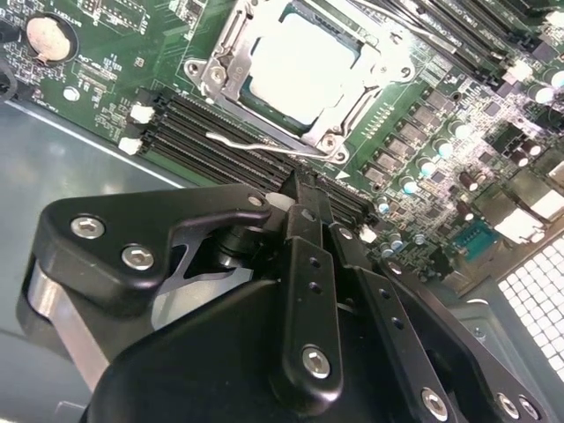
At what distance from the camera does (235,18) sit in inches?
6.39

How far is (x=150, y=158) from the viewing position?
207 mm

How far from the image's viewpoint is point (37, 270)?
69 mm

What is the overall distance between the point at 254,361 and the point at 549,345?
17.8 centimetres

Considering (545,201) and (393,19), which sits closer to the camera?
(393,19)

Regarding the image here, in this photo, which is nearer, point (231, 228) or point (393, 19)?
point (231, 228)

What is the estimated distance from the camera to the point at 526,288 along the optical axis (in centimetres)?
19.3

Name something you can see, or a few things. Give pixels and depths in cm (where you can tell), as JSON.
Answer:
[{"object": "thin wire locking lever", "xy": [252, 147]}, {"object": "silvery cpu cover", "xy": [370, 74], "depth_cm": 17.6}, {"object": "coin battery", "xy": [47, 37], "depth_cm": 16.8}]

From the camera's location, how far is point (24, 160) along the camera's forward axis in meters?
0.204

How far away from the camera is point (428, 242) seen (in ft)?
0.786

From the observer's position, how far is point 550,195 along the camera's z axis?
0.608 feet

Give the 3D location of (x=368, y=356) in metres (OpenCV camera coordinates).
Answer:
(0.020, 0.033, 0.078)

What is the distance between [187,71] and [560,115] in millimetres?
192

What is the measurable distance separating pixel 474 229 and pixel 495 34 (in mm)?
118

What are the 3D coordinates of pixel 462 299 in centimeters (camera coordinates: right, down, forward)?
(11.8, 5.8, 22.5)

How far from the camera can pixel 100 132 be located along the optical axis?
0.201m

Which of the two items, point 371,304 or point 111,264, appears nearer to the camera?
point 111,264

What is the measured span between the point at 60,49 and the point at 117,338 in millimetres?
168
